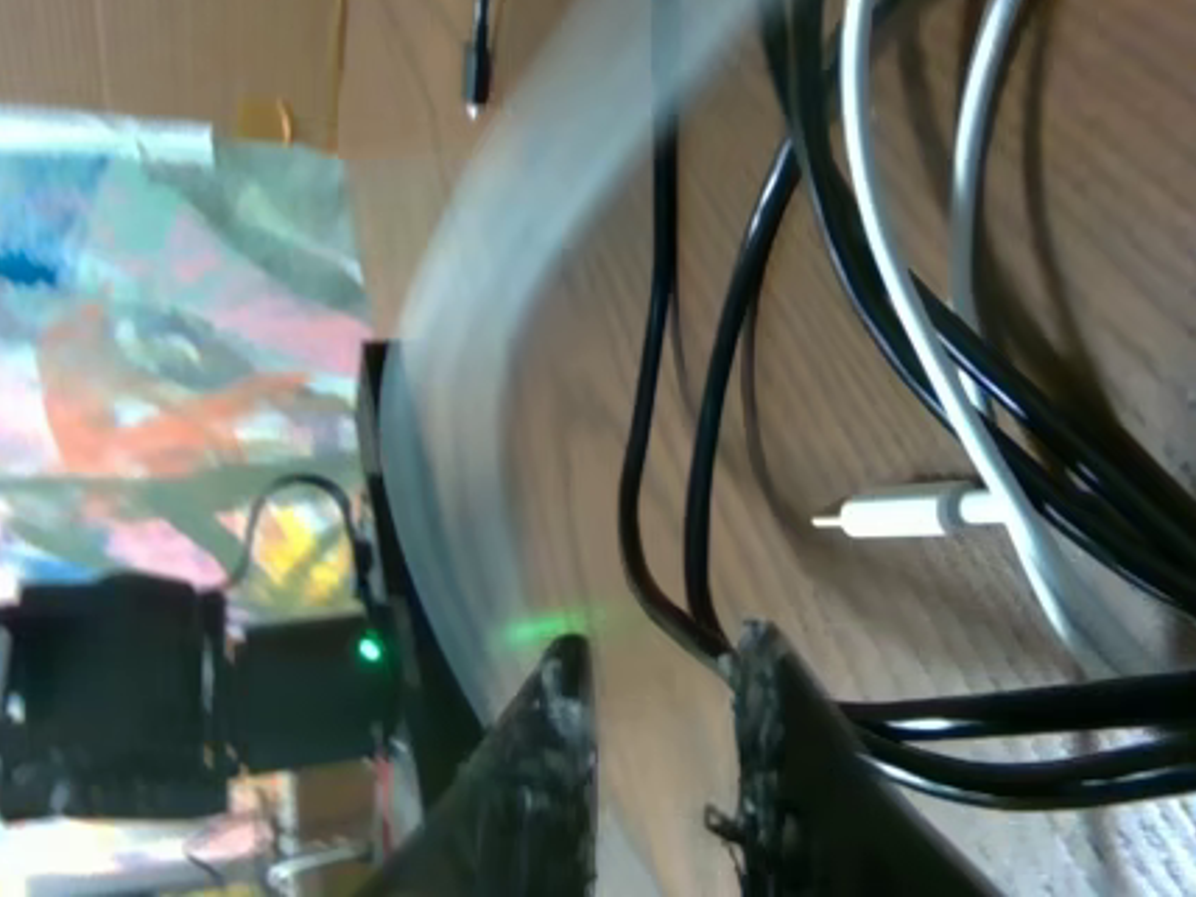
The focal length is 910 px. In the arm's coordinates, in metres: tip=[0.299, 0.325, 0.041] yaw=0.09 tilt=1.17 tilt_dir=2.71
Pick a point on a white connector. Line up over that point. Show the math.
White connector: pixel (915, 509)
Spot straight below the gripper: (997, 668)
Error right in the picture ≈ -0.013 m
Error up in the picture ≈ 0.019 m
Picture right, in the arm's axes = (cos(yaw), sin(yaw)) = (cos(0.09), sin(0.09)) = (0.996, 0.090)
Picture up, in the arm's axes = (-sin(yaw), cos(yaw)) = (-0.090, 0.996)
Move = error right · picture right + error up · picture up = -0.013 · (0.996, 0.090) + 0.019 · (-0.090, 0.996) = (-0.015, 0.018) m
Goal = tip + move = (0.299, 0.325) + (-0.015, 0.018) = (0.284, 0.343) m
Distance to move = √((-0.015)² + 0.018²) = 0.023 m
Lined up to begin with (within 0.02 m)? 0.023 ≥ 0.02, so no
